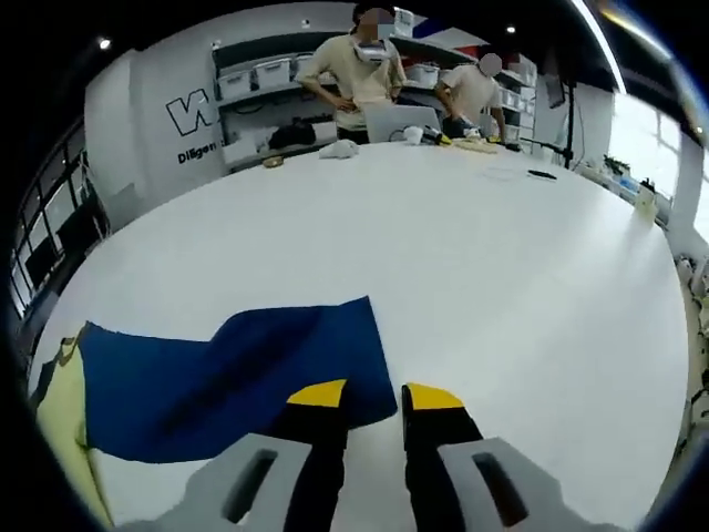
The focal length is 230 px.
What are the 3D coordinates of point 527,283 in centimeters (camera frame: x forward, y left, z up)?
(18.3, -15.1, -0.6)

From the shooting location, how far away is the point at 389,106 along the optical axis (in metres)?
0.911

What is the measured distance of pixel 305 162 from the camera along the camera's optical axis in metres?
0.685

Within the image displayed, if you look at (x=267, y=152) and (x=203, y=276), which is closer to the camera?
(x=203, y=276)

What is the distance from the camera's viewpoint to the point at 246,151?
148.4 centimetres

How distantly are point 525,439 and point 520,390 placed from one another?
0.033 meters

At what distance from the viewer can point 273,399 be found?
0.112 meters

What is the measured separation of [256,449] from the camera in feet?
0.160

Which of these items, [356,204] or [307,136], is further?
[307,136]

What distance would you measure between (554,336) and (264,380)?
0.207 m

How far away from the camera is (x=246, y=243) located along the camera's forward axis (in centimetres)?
27.7

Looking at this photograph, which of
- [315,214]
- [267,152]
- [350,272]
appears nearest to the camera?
[350,272]

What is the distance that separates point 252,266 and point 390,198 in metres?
0.229

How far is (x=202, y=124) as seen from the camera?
4.970ft

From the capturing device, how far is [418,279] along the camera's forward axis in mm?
199

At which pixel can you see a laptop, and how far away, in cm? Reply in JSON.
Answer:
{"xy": [401, 120], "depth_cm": 95.0}

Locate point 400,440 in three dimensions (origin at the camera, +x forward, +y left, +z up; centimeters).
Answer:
(10.0, -1.8, -8.5)

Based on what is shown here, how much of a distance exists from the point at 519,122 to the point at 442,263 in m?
4.338

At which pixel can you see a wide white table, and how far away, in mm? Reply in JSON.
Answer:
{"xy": [521, 277], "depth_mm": 190}
